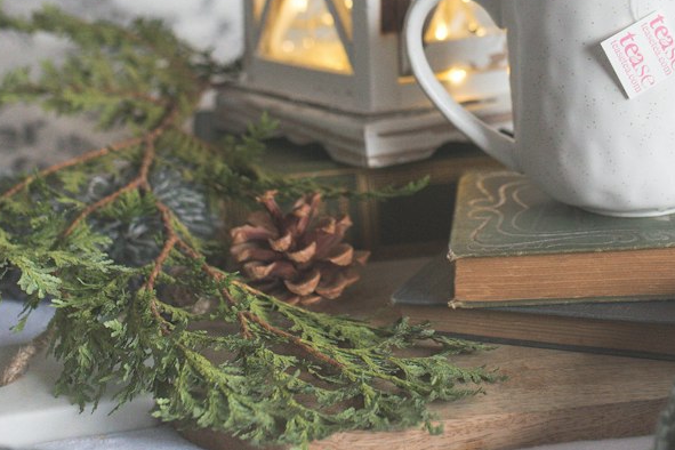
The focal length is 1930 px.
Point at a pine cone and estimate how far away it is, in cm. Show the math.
Position in the image: (296, 251)
Edge pixels: (230, 231), (358, 272)
Size in the image = √((358 - 230)² + (272 - 231)²) = 134 px
True size ≈ 4.9 cm
Distance = focal length × true size / size in the image = 1930 × 4.9 / 134 = 70.6 cm
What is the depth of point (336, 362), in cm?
63.2
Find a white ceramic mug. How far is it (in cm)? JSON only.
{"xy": [585, 83], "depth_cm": 67.5}
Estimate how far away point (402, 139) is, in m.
0.762
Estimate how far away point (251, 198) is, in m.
0.740
